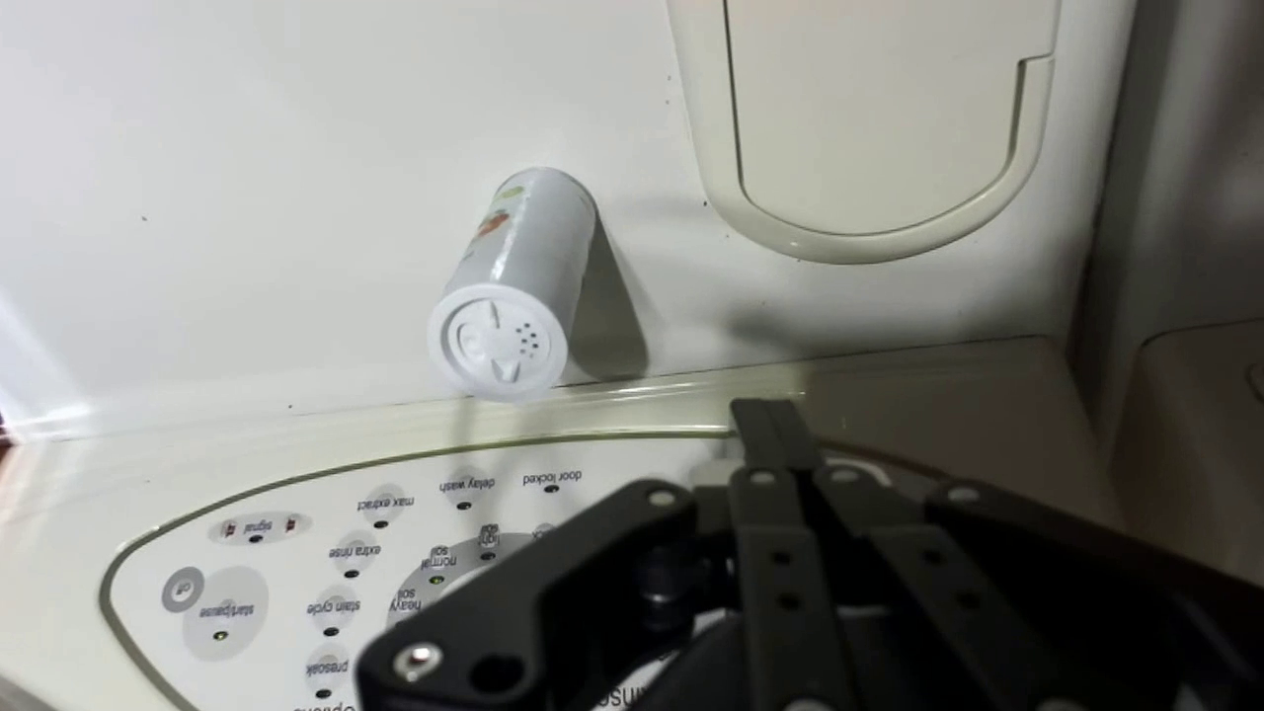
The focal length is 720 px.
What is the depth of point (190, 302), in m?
0.31
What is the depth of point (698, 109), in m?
0.25
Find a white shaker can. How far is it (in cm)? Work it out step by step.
Position in the image: (502, 317)
Opposite edges: (456, 270), (578, 296)
Size in the image = sqrt((578 - 456)^2 + (296 - 270)^2) = 125 px
True size ≈ 3.6 cm
Depth = focal length * true size / size in the image = 720 * 3.6 / 125 = 20.7 cm
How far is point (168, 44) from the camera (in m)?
0.25
